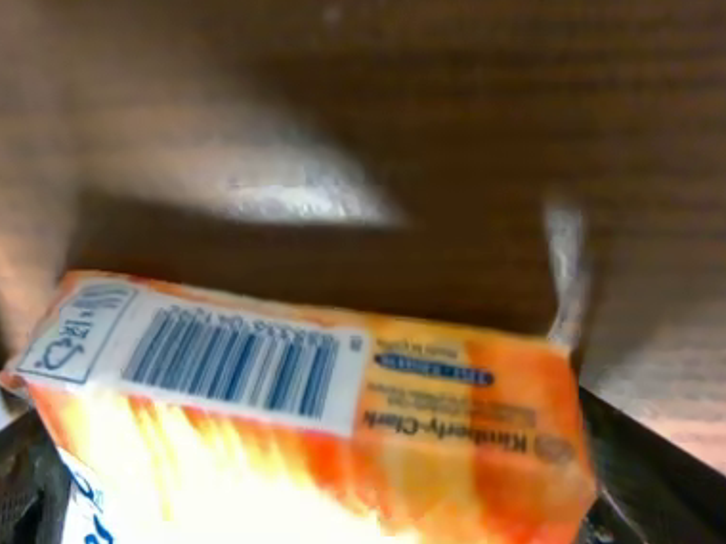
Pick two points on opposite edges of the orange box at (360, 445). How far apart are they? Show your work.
Real size ≈ 6.5 cm
Opposite edges: (30, 397), (595, 479)
Size in pixels = √((595 − 30)² + (479 − 397)²) = 571 px
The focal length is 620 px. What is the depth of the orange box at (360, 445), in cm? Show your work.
Distance from the camera = focal length × real size ÷ size in pixels = 620 × 6.5 ÷ 571 = 7.1 cm
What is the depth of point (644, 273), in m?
0.081
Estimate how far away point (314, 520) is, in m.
0.073
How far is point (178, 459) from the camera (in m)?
0.073
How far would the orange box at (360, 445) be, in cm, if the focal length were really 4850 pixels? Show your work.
Distance from the camera = focal length × real size ÷ size in pixels = 4850 × 6.5 ÷ 571 = 55.2 cm
